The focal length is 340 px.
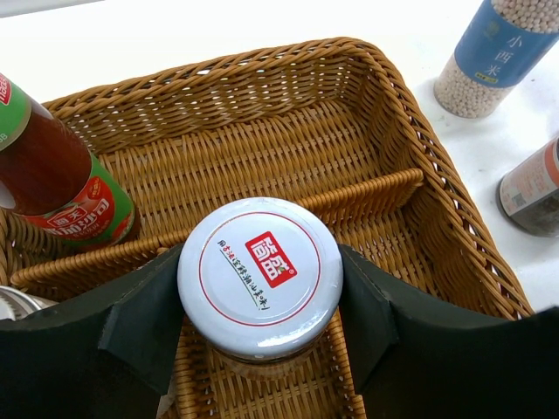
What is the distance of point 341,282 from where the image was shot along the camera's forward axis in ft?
0.389

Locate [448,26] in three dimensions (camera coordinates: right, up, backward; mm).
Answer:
(183, 196, -351)

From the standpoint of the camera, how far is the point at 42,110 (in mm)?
156

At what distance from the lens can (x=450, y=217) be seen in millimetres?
207

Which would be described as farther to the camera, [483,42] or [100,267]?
[483,42]

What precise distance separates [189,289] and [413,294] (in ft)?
0.230

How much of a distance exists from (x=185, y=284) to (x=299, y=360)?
5.2 cm

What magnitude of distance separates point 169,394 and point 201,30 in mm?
334

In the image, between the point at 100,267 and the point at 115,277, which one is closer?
the point at 100,267

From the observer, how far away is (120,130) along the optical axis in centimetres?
26.8

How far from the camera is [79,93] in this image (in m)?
0.240

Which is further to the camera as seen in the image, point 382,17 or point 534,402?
point 382,17

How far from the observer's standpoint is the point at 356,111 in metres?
0.290

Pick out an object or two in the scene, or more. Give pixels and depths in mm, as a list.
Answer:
- wicker tray (263, 114): 290 mm
- cylinder (493, 52): 247 mm
- white-lidded jar (259, 278): 116 mm

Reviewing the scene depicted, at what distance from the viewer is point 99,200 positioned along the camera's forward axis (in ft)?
0.650

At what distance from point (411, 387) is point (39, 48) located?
0.433 meters

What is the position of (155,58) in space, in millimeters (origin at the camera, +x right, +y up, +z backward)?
(-117, 154, -335)

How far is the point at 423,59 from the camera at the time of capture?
333mm
